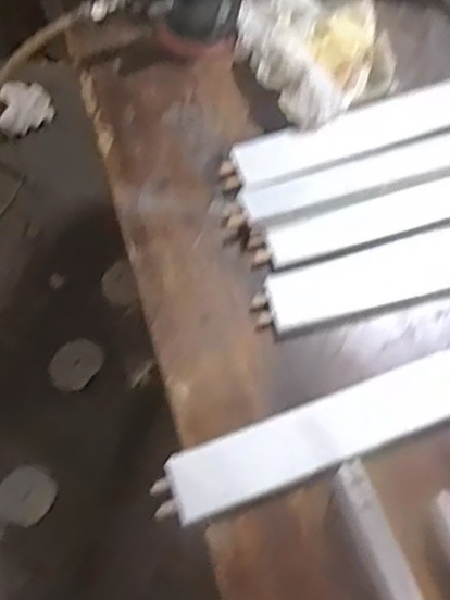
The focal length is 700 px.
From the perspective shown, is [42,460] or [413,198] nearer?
[413,198]

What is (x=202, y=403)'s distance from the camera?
2.144 feet

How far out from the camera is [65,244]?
1.796m

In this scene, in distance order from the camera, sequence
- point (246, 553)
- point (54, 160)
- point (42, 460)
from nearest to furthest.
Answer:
1. point (246, 553)
2. point (42, 460)
3. point (54, 160)

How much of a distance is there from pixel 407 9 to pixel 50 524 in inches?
48.17

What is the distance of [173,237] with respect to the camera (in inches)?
28.80

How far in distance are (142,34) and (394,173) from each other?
14.38 inches

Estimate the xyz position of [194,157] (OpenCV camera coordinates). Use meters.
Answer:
(-0.034, -0.160, 0.782)

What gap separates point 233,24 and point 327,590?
633mm

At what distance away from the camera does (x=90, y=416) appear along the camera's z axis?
5.295 feet

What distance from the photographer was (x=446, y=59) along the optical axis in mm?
826

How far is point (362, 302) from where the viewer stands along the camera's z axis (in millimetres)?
677

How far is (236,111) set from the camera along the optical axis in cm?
79.9

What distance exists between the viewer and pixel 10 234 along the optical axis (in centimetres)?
185.3

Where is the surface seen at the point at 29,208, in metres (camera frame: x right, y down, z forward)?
(-0.504, -0.242, 1.873)

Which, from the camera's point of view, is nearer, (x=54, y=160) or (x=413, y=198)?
(x=413, y=198)

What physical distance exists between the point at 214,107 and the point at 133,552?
1113 millimetres

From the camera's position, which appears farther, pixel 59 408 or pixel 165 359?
pixel 59 408

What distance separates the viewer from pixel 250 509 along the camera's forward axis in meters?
0.606

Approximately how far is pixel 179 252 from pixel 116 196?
4.21 inches

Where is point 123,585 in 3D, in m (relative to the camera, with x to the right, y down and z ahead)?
(-0.214, 0.612, 1.573)

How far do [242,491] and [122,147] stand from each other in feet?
1.341

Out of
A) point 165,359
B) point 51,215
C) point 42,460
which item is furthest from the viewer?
point 51,215
